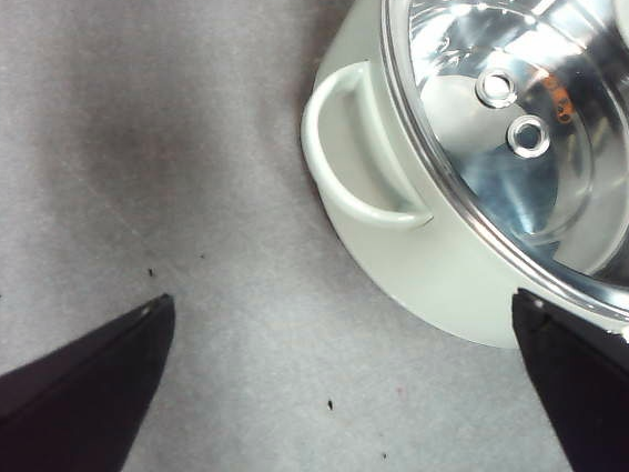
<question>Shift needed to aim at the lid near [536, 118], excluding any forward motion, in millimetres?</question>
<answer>Shift 136 mm to the right and 4 mm up.</answer>
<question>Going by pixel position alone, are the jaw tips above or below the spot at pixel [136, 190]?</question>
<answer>The jaw tips appear below the spot at pixel [136, 190] in the photo.</answer>
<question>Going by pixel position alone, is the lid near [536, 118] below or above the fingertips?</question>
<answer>In the photo, the lid near [536, 118] is above the fingertips.</answer>
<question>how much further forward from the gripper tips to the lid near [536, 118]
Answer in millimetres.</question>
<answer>244 mm more.</answer>
